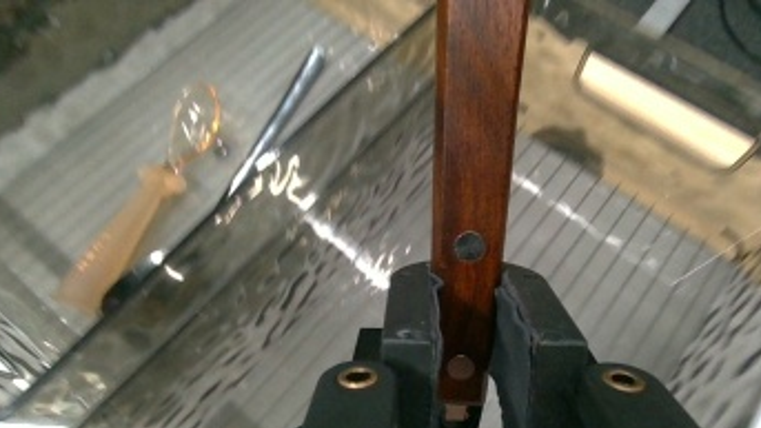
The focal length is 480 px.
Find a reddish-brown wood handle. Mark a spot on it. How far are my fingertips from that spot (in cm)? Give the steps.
Where the fingertips would meet: pixel (452, 294), depth ≈ 11.2 cm
Reddish-brown wood handle: pixel (482, 25), depth ≈ 7.6 cm
Ahead = object depth - fingertip depth = 7.6 - 11.2 = -3.6 cm
Right of the fingertips ≈ 0.2 cm
Down from the fingertips ≈ -4.5 cm
Distance = √(ahead² + right² + down²) = √((-3.6)² + 0.2² + (-4.5)²) = 5.8 cm
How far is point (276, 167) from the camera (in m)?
0.172
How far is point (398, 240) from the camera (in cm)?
23.9
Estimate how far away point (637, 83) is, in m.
0.215
